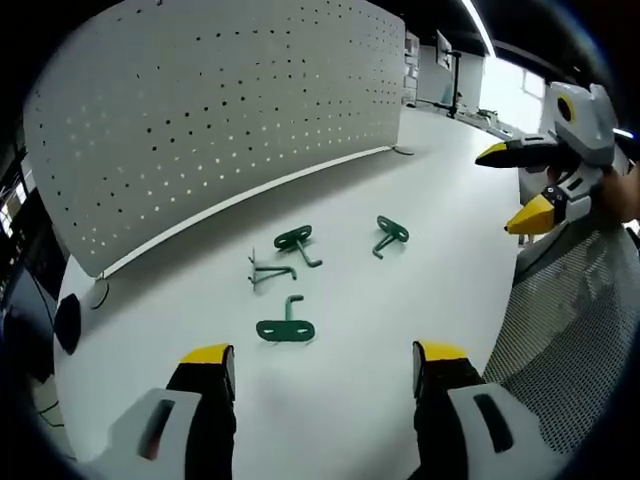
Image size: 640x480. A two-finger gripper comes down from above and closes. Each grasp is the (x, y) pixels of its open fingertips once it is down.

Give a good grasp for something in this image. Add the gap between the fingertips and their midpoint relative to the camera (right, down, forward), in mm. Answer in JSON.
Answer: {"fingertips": [[295, 270], [302, 222]], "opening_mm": 74, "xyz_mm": [-24, -3, 229]}

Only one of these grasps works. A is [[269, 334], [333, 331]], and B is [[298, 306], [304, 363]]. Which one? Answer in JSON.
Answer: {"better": "B", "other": "finger_hits_object"}

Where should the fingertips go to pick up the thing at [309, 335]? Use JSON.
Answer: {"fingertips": [[287, 316], [287, 353]]}

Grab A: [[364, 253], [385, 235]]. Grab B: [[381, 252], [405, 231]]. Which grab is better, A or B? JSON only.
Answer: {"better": "B", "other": "slips"}

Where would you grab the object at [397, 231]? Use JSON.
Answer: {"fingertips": [[365, 222], [416, 246]]}

